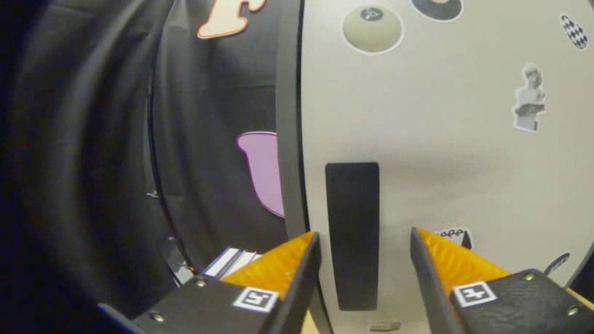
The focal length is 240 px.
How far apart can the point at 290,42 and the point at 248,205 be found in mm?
634

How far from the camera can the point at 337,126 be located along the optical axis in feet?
0.435

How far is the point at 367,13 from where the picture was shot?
0.113 m

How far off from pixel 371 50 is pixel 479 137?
9.2 cm

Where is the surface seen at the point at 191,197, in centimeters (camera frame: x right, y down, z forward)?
(-34.2, 11.7, 71.1)

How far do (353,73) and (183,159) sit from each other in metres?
0.689

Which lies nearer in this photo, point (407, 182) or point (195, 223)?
point (407, 182)

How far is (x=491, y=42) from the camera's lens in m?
0.097

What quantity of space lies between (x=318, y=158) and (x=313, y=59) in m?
0.067

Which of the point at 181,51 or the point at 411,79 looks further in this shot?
the point at 181,51

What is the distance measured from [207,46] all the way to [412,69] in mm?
707

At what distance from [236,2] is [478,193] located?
0.825 m

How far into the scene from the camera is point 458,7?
0.097 m

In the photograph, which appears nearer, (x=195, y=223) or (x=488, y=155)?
(x=488, y=155)

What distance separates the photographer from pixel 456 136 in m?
0.118

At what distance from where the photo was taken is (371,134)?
0.424 feet

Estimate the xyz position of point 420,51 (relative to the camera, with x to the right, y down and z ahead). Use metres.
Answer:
(0.070, -0.079, 0.112)

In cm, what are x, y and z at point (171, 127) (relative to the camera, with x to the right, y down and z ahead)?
(-40.2, -12.2, 66.6)

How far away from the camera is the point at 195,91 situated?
647mm

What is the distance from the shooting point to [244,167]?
2.281 ft

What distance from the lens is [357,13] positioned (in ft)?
0.376
